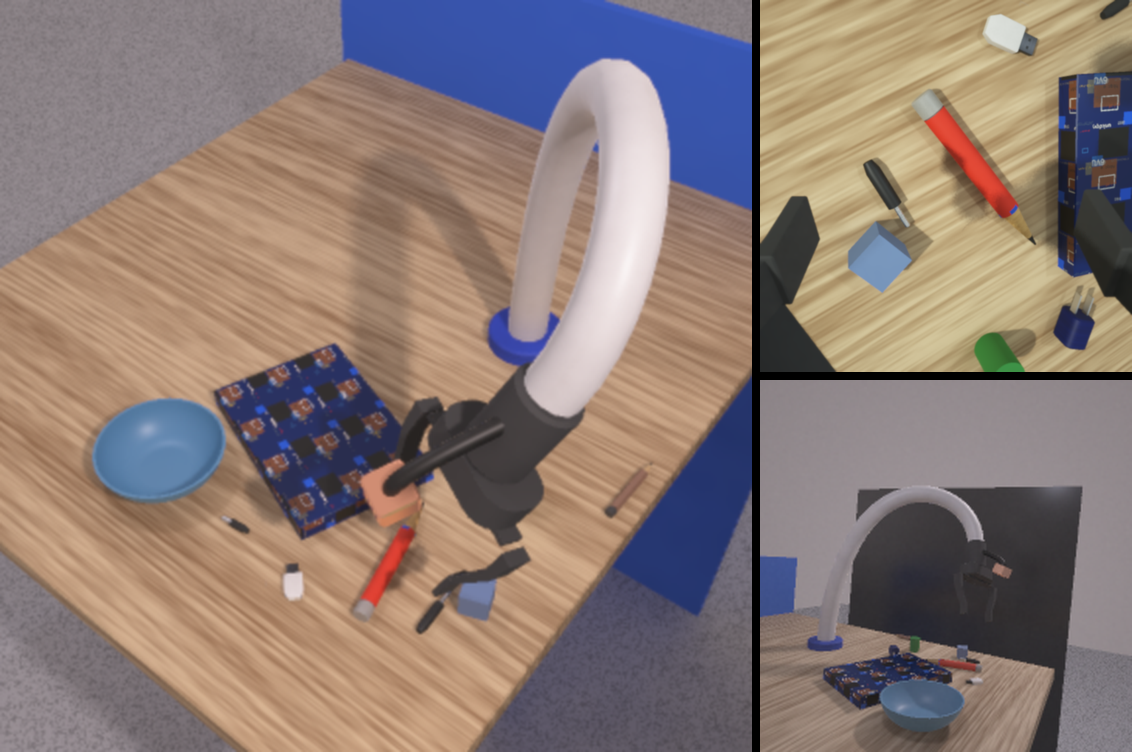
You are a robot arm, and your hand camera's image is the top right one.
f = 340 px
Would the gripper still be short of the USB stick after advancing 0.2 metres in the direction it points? No
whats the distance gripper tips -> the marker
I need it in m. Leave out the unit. 0.113
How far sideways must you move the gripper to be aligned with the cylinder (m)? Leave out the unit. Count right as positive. 0.039
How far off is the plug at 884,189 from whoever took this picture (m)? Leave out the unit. 0.222
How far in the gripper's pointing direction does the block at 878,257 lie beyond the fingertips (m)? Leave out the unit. 0.058
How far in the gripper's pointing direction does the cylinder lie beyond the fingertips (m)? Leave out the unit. 0.048
